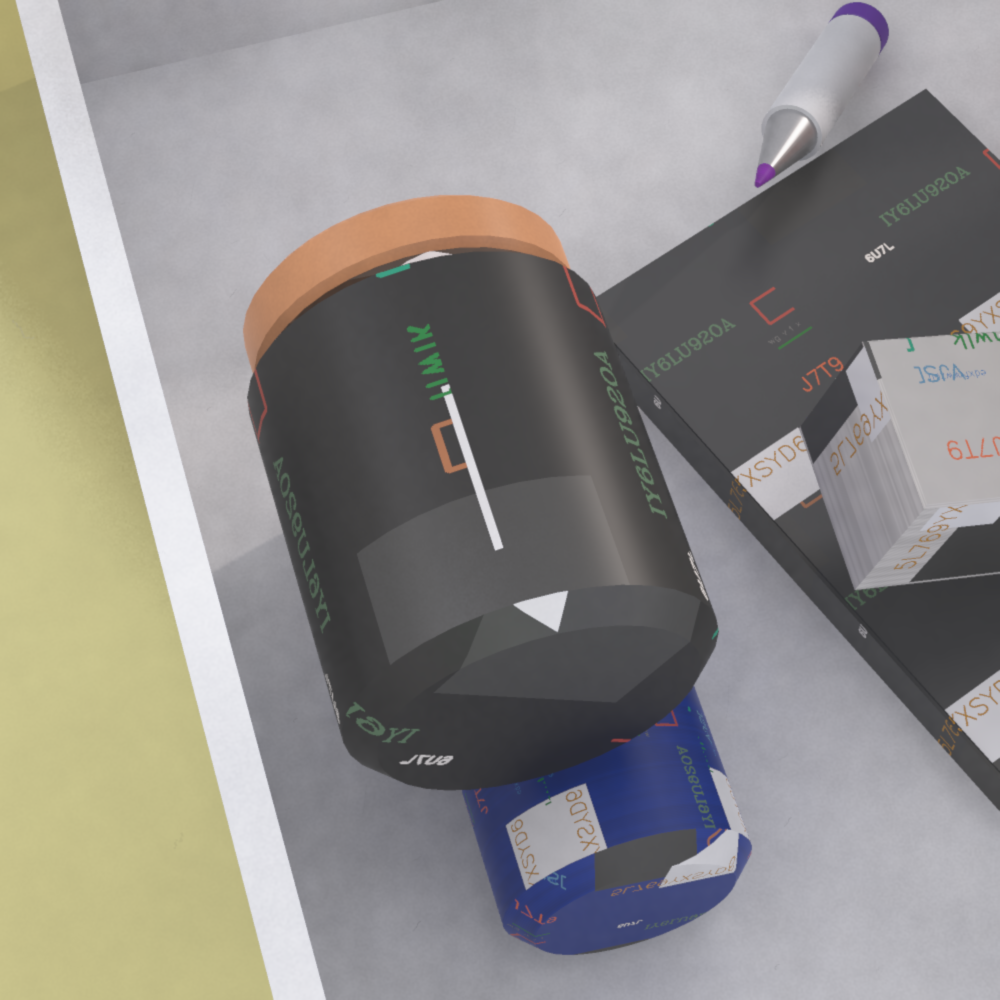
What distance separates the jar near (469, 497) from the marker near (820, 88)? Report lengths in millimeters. 238 mm
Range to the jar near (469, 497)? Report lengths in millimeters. 521 mm
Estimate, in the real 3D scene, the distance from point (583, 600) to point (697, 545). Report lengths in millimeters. 169 mm
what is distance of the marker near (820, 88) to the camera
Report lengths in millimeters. 707 mm
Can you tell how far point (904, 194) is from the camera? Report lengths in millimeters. 712 mm
